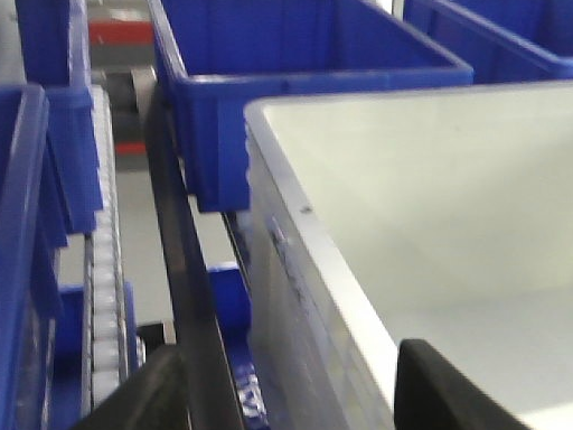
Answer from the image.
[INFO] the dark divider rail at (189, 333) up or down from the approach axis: down
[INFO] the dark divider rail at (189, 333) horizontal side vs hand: left
